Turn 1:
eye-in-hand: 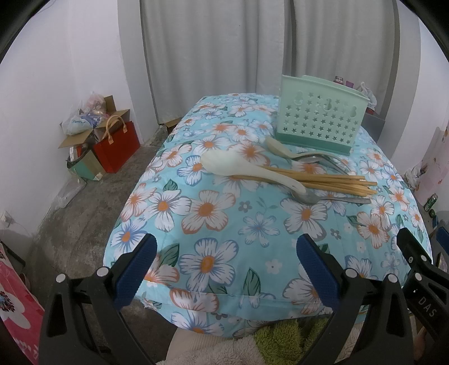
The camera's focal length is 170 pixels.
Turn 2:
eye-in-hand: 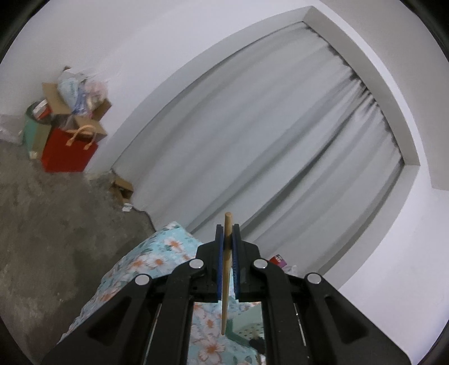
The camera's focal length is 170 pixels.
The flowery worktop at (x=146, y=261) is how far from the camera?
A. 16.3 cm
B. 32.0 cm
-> B. 32.0 cm
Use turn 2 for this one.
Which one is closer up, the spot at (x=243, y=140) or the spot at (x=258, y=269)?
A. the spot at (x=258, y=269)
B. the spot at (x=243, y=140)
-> A. the spot at (x=258, y=269)
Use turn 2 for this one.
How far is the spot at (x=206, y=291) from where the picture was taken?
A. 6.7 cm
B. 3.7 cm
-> A. 6.7 cm
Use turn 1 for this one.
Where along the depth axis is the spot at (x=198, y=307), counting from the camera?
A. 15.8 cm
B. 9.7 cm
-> A. 15.8 cm
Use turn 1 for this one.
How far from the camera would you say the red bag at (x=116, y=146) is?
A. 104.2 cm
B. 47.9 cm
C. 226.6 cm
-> A. 104.2 cm
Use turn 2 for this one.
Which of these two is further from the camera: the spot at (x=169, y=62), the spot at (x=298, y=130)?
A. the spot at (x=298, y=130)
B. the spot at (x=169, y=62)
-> A. the spot at (x=298, y=130)
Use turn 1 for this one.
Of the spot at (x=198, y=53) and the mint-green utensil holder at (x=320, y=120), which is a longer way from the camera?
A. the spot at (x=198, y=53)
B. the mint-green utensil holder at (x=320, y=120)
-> A. the spot at (x=198, y=53)
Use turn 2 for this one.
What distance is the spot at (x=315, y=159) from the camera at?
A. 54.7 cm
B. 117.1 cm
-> B. 117.1 cm
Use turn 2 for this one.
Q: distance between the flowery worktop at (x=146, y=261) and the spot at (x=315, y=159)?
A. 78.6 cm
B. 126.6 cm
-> B. 126.6 cm
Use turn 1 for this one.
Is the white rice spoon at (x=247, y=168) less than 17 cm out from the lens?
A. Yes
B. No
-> B. No
